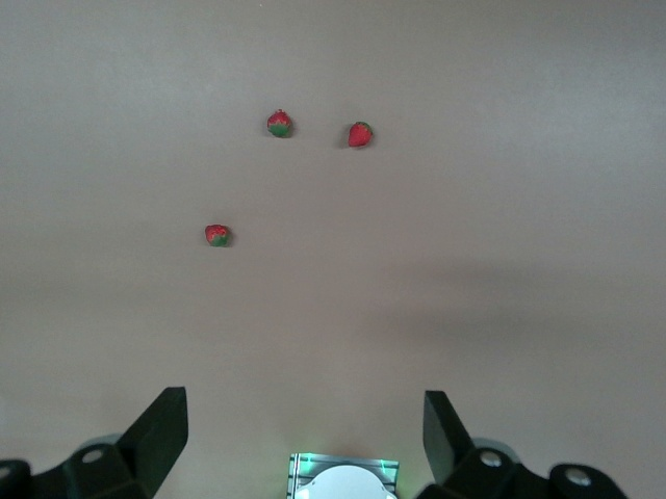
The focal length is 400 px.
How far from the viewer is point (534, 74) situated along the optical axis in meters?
0.560

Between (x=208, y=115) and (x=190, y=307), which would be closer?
(x=208, y=115)

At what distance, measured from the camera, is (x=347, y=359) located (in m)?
0.669

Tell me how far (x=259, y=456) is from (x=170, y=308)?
315mm

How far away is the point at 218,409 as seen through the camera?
2.274ft

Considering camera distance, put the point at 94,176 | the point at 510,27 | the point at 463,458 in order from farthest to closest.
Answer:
the point at 94,176, the point at 510,27, the point at 463,458

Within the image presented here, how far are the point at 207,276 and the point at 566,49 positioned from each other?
2.024 ft

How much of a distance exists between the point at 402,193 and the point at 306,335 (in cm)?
27.3

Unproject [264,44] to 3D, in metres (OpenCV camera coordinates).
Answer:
(-0.098, -0.286, 0.552)

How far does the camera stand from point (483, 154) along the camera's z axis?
0.588m

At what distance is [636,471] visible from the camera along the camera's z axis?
726mm

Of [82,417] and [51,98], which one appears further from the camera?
[82,417]

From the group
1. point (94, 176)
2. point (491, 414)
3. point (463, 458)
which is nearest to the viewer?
point (463, 458)

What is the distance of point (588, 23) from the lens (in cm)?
54.3

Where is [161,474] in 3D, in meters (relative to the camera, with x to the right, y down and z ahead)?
(-0.055, 0.070, 0.126)

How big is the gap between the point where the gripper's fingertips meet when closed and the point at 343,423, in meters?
0.589

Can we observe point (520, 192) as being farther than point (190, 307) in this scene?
No

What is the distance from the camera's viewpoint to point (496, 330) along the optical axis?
0.656m

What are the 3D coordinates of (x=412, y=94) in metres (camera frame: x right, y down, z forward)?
(0.109, -0.223, 0.568)

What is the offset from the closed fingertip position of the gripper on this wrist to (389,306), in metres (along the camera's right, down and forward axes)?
(0.097, 0.028, 0.482)

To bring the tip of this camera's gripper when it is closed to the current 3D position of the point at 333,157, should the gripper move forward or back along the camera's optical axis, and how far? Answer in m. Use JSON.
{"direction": "forward", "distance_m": 0.427}

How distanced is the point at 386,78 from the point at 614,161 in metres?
0.359

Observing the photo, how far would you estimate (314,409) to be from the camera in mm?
693

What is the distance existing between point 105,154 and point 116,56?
137mm

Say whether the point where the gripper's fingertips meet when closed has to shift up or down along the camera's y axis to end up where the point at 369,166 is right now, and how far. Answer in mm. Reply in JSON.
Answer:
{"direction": "up", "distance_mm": 184}

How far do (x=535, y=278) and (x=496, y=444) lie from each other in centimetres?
31.0

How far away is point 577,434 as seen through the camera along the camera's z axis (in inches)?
27.80
